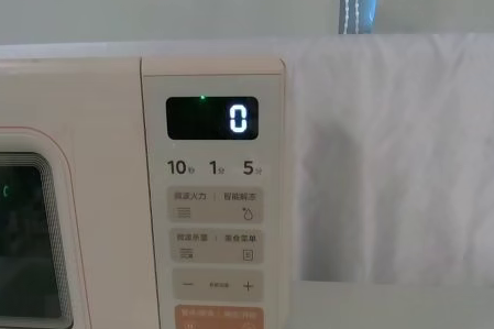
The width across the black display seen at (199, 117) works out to 0.02 m.
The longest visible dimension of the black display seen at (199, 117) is 0.05 m.
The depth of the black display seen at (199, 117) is 0.25 m.
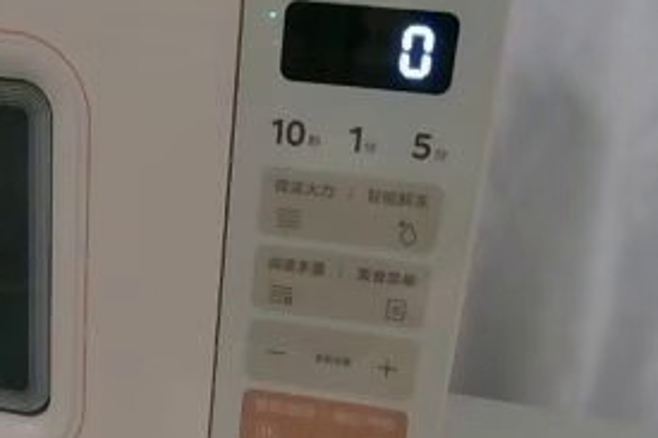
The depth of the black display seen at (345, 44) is 0.29 m.
